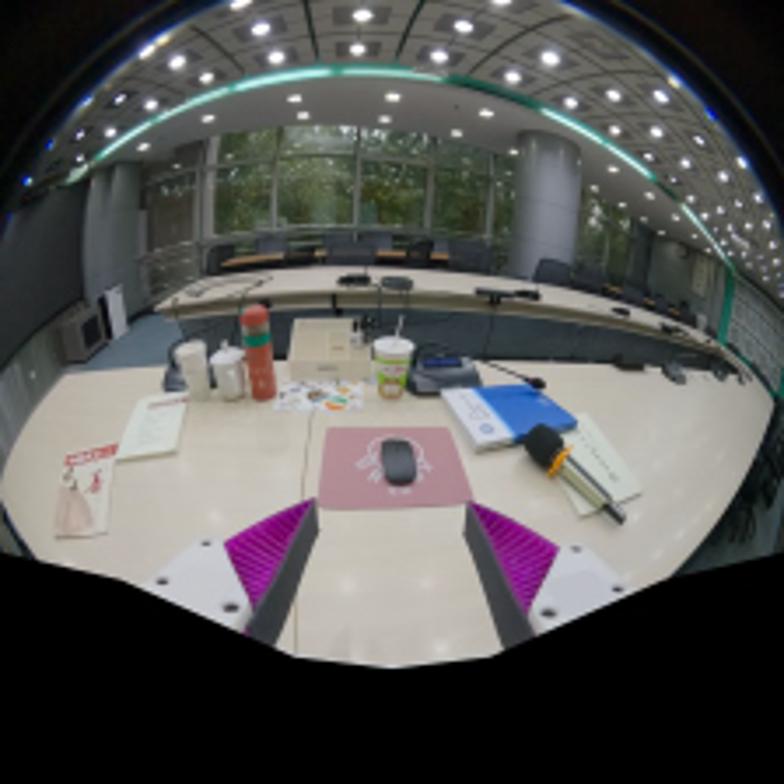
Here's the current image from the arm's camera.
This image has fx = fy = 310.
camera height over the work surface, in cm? 40.0 centimetres.
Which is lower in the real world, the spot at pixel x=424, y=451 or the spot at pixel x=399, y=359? The spot at pixel x=424, y=451.
